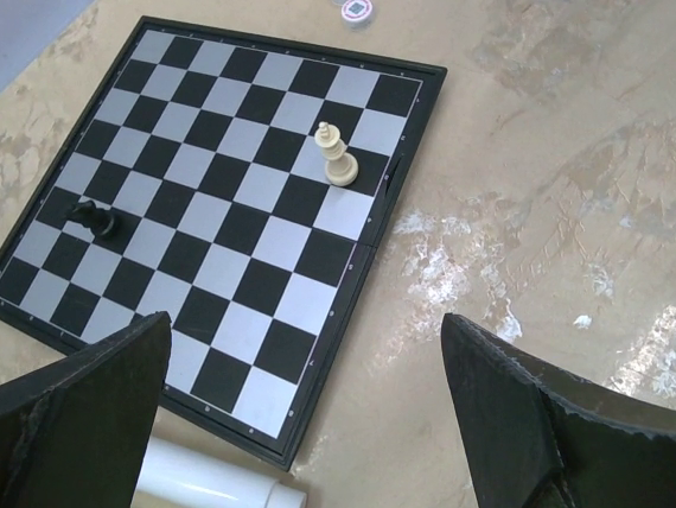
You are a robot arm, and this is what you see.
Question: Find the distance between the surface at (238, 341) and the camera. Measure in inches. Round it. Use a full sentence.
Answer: The photo places the surface at (238, 341) at a depth of 13 inches.

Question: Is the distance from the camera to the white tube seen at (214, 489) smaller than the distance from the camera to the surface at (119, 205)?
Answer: yes

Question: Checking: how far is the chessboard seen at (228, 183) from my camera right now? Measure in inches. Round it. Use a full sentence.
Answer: Looking through the camera, the chessboard seen at (228, 183) is about 15 inches away.

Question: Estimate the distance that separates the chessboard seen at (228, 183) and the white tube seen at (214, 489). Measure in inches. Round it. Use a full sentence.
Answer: The white tube seen at (214, 489) lies at a distance from the chessboard seen at (228, 183) of about 9 inches.

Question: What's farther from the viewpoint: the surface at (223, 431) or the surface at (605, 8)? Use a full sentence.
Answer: Measured from the camera, the farther of the surface at (223, 431) and the surface at (605, 8) is the surface at (605, 8).

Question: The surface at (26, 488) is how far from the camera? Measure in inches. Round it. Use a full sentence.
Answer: The surface at (26, 488) lies at roughly 3 inches from the camera.

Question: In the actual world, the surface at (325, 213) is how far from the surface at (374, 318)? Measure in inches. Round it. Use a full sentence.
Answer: The vector from the surface at (325, 213) to the surface at (374, 318) has a length of 3 inches.

